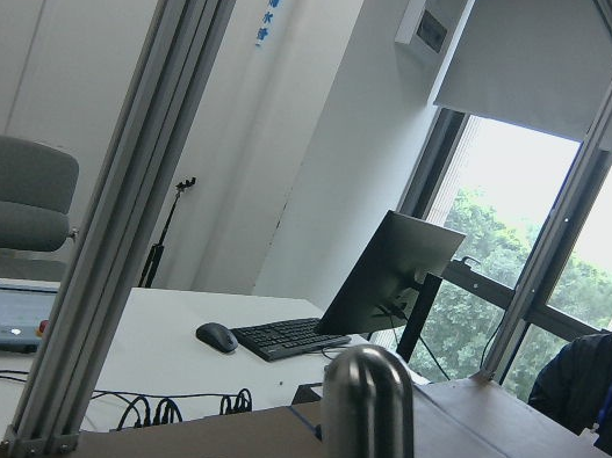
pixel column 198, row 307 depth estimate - 5ft
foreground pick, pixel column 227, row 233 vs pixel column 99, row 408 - pixel column 99, row 408
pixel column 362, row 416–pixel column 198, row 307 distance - 5ft
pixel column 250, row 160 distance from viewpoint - 9ft
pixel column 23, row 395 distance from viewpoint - 2ft
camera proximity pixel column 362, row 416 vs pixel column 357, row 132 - pixel column 362, row 416
